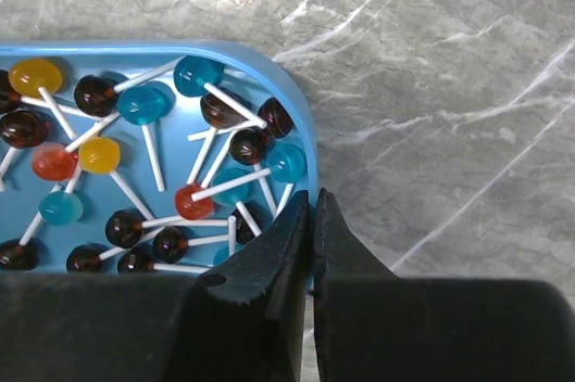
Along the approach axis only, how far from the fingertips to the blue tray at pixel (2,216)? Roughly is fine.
The blue tray at pixel (2,216): 1 centimetre.
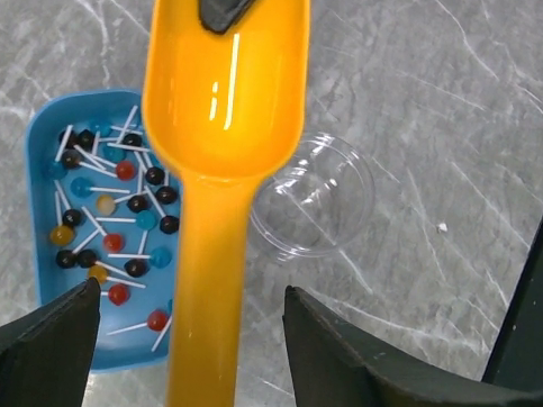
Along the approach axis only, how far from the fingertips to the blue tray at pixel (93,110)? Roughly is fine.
The blue tray at pixel (93,110): 20 centimetres.
